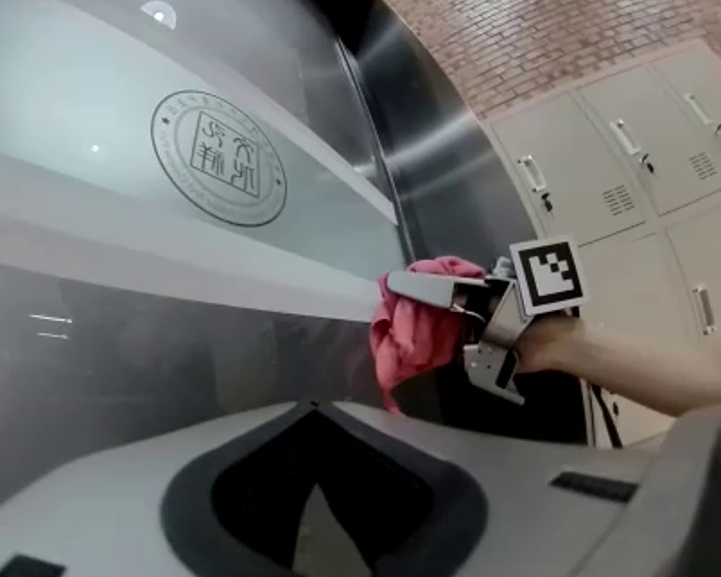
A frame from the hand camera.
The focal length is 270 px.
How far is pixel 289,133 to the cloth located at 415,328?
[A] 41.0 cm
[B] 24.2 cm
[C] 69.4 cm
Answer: B
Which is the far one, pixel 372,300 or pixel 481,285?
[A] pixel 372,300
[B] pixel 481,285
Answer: A
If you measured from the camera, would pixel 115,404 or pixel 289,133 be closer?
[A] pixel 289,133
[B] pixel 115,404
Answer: B
